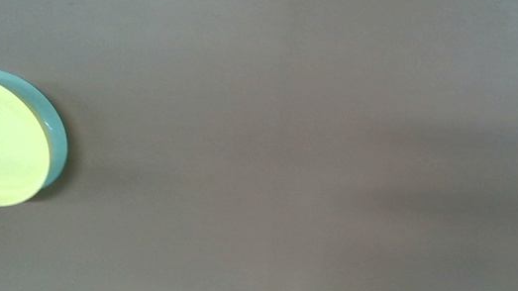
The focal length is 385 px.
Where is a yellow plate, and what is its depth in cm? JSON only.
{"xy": [11, 150], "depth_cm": 53.1}
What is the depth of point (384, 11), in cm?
50.1
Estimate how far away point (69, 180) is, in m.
0.58
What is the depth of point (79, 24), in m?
0.51
